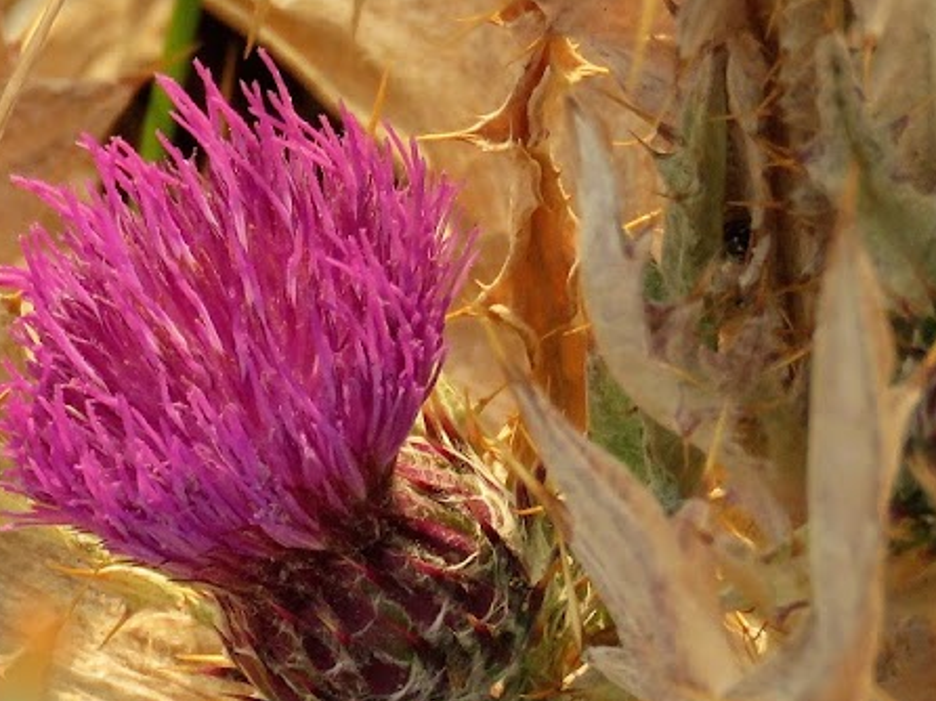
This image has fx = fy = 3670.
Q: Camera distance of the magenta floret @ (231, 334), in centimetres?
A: About 21.5 centimetres
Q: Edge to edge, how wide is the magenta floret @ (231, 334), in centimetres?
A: About 2.9 centimetres
